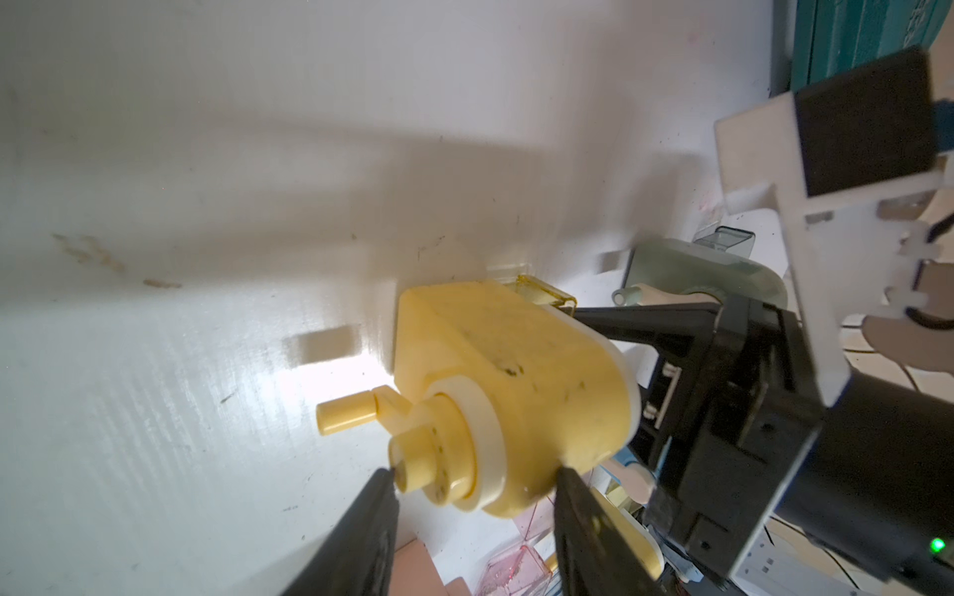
The yellow sharpener at (x=516, y=371) lies roughly 3 centimeters from the fingertips.
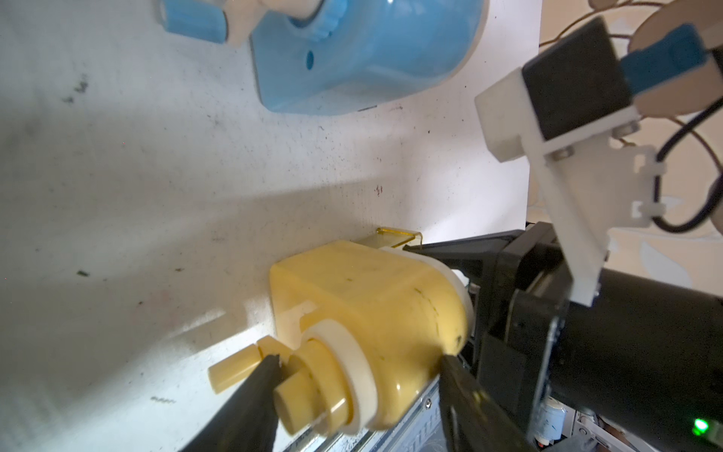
The blue sharpener at (x=364, y=54) lies roughly 10 centimeters from the fingertips.
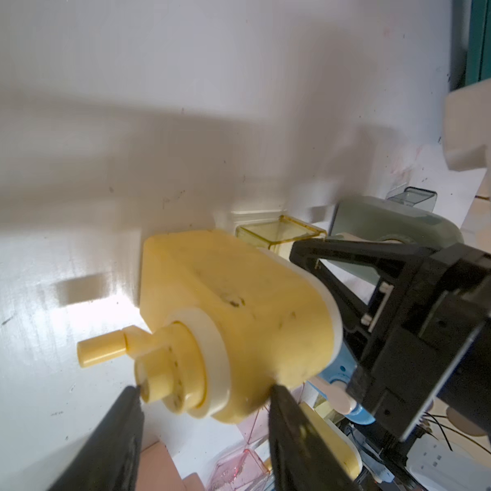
The yellow pencil sharpener at (x=238, y=306) lies roughly 3 centimeters from the fingertips.
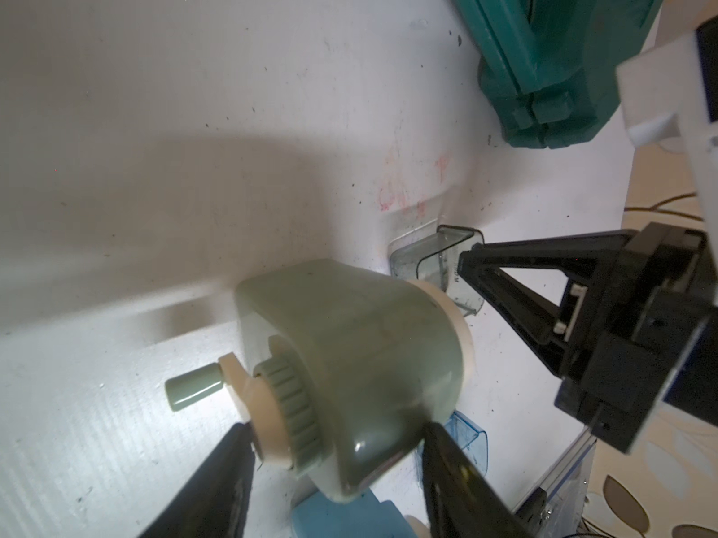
The green sharpener at (x=350, y=326) lies roughly 3 centimeters from the fingertips.
